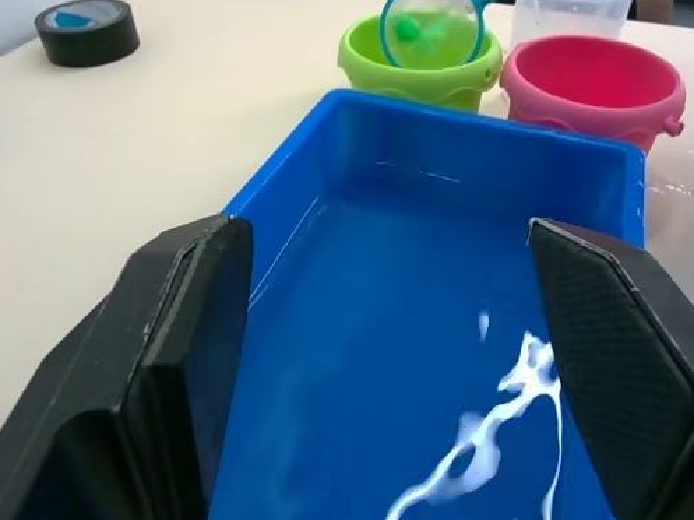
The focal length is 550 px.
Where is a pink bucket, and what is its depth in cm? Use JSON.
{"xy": [629, 81], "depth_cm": 36.7}
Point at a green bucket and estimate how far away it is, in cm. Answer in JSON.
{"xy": [457, 85], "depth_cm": 34.7}
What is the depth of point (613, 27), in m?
0.383
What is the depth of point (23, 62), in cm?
55.5
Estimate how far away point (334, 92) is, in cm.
33.4
